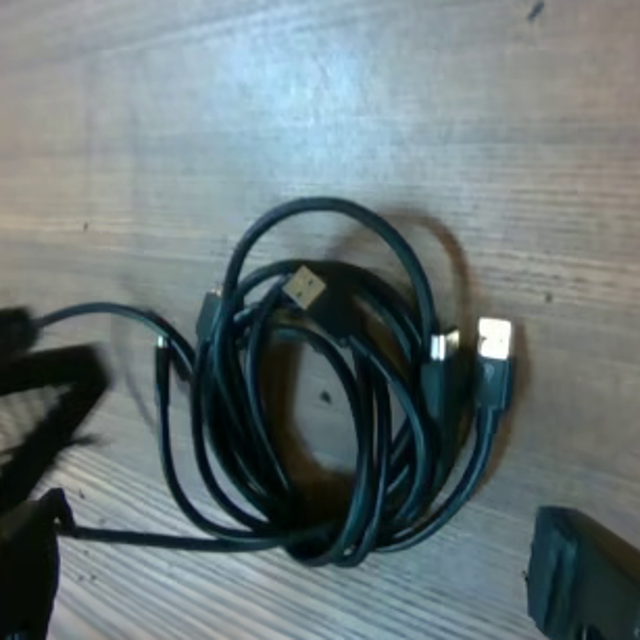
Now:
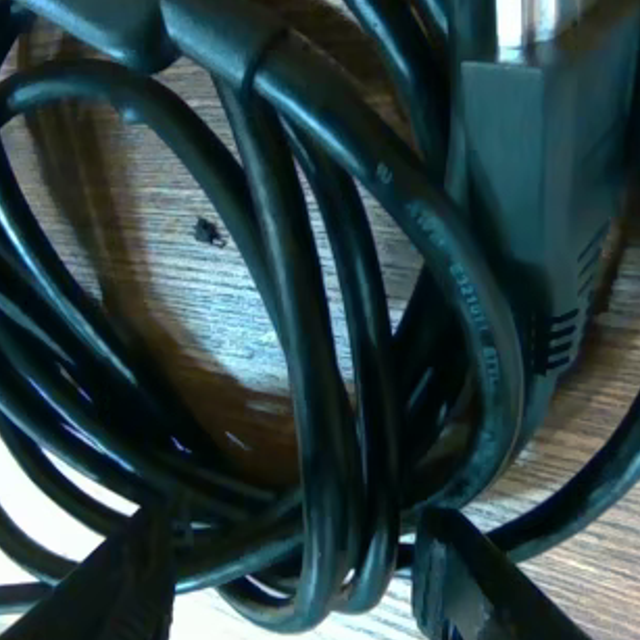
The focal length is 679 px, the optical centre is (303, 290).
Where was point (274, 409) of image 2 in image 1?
[331, 478]
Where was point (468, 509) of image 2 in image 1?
[410, 532]
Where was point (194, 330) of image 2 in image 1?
[307, 439]
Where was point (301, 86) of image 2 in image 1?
[379, 357]
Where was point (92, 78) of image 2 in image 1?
[304, 334]
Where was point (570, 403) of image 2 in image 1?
[451, 482]
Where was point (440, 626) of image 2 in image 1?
on the gripper
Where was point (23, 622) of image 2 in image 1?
on the gripper
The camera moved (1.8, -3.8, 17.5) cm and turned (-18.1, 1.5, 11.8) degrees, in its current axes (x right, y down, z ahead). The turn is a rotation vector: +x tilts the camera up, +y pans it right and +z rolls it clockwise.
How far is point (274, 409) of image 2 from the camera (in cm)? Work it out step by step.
Match in image 1: (331, 478)
Lens distortion: small
Corrected for the turn = (331, 478) rotated by (18.1, -1.5, -11.8) degrees = (327, 253)
Disparity in y = 253 − 409 = -156 px
Pixels from centre = 253 − 290 = -37 px
Depth = (focal length × move down − pixels from centre × move ahead) ÷ disparity = (679 × (-3.8) − (-37) × 17.5) ÷ (-156) = (-2580.2 − (-647.5)) ÷ (-156) = -1932.7 ÷ (-156) = 12.4 cm
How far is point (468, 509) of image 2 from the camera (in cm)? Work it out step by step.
Match in image 1: (410, 532)
Lens distortion: small
Corrected for the turn = (410, 532) rotated by (18.1, -1.5, -11.8) degrees = (410, 286)
Disparity in y = 286 − 509 = -223 px
Pixels from centre = 286 − 290 = -4 px
Depth = (focal length × move down − pixels from centre × move ahead) ÷ disparity = (679 × (-3.8) − (-4) × 17.5) ÷ (-223) = (-2580.2 − (-70)) ÷ (-223) = -2510.2 ÷ (-223) = 11.3 cm
